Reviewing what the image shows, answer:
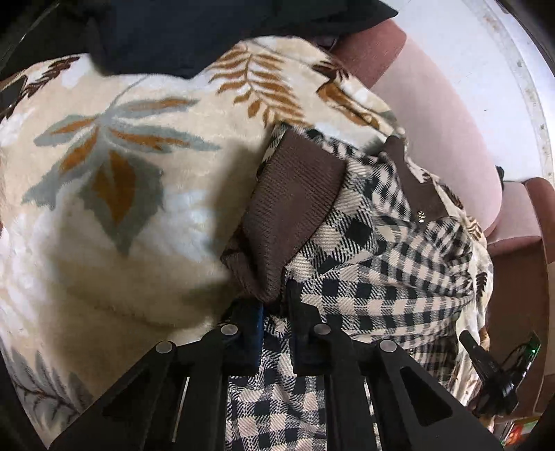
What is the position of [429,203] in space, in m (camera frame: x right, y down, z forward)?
(0.245, -0.045, 0.275)

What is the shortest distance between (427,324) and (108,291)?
0.279 metres

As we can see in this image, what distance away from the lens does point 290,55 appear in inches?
8.78

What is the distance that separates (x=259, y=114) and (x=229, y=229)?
116 mm

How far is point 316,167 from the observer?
0.128 meters

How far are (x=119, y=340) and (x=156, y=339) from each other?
0.020m

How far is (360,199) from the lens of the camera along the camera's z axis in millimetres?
124

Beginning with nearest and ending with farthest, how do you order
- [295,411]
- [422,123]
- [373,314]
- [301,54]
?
[295,411]
[373,314]
[301,54]
[422,123]

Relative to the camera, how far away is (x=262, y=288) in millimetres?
105

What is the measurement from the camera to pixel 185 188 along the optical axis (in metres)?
0.125

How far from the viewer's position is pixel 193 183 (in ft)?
0.424

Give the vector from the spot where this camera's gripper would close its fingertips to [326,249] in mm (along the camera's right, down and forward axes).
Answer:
(30, -24, -5)

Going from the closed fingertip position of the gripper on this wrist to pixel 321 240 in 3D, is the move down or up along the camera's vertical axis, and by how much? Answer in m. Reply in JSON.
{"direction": "up", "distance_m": 0.029}

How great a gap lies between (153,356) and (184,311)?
4.2cm

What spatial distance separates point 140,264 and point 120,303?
0.022 meters

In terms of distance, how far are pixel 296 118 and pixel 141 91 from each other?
0.517 feet

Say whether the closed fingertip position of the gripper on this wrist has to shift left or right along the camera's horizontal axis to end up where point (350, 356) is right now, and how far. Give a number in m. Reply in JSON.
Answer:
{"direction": "right", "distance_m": 0.026}

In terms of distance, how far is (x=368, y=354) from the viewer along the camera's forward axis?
66 mm

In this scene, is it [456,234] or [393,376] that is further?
[456,234]

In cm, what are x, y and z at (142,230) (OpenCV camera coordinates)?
(-6.9, -0.1, 9.5)

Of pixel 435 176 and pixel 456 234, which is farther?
pixel 435 176

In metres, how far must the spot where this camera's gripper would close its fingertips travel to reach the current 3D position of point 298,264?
0.022

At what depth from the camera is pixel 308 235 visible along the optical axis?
0.125 metres

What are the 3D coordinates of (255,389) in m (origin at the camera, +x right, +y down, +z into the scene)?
(-0.013, 0.098, 0.106)

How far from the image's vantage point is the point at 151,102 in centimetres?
12.6

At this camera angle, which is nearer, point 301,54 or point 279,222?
point 279,222

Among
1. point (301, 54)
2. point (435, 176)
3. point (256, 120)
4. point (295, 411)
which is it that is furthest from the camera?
point (435, 176)
